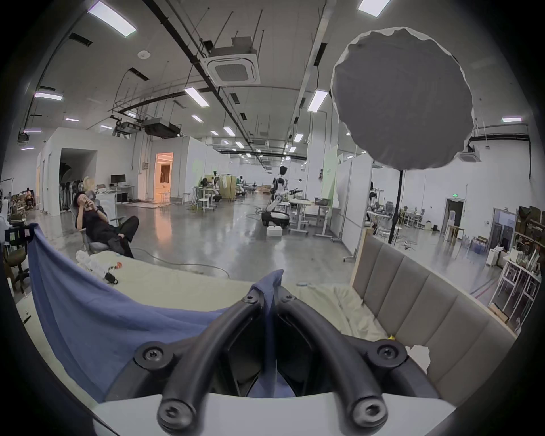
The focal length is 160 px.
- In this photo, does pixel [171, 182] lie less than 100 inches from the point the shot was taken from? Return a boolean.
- false
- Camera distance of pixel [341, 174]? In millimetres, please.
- 3479 millimetres
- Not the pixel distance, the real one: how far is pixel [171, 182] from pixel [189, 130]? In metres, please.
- 2.604 metres
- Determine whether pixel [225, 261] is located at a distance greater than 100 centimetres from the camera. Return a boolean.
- true
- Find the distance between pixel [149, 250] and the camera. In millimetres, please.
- 2057 millimetres
